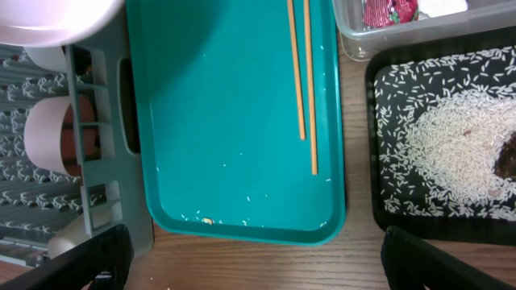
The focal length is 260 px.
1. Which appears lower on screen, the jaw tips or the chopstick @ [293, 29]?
In the frame, the jaw tips appear lower than the chopstick @ [293, 29].
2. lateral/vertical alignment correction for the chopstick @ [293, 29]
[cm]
The offset is 4.3 cm right and 6.6 cm up.
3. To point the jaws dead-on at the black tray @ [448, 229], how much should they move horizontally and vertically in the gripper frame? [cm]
To line the gripper up with the black tray @ [448, 229] in its own frame, it should move 20.0 cm right and 12.2 cm down.
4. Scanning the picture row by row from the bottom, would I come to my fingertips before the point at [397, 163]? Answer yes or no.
Yes.
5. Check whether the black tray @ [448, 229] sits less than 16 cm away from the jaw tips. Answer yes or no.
no
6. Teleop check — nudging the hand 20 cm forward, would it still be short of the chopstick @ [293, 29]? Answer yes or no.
yes
